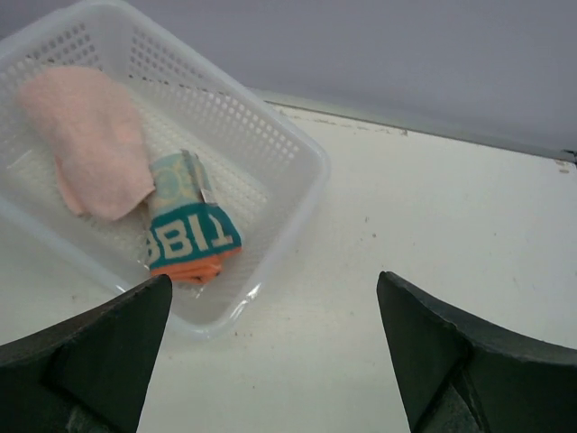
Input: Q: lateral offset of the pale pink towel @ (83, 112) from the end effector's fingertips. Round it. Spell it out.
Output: Twenty-two centimetres left.
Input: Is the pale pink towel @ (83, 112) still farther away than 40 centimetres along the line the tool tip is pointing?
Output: No.
